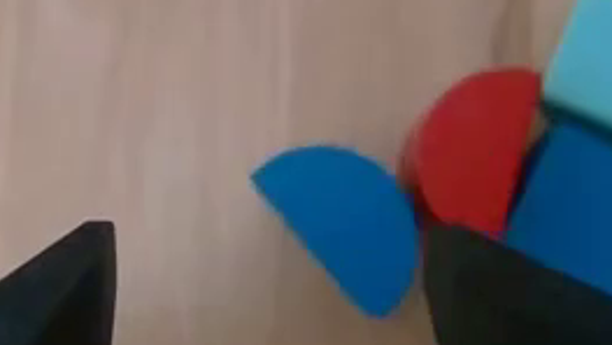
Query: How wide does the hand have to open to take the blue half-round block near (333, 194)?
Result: 2.2cm
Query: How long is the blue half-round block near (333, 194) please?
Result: 3.5cm
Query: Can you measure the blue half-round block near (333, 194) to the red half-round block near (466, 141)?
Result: 2.8cm
